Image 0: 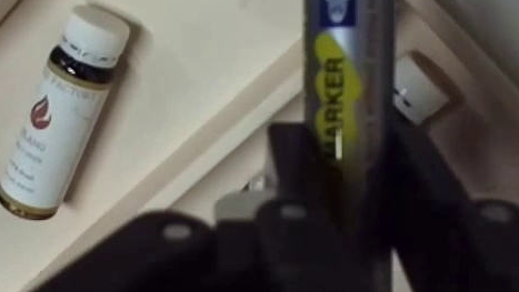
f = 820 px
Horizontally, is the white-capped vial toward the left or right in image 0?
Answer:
left
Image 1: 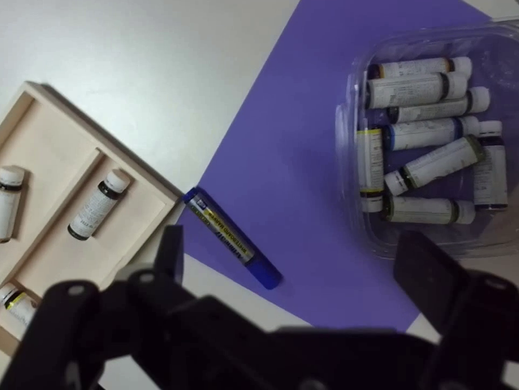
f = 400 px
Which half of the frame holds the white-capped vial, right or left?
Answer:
right
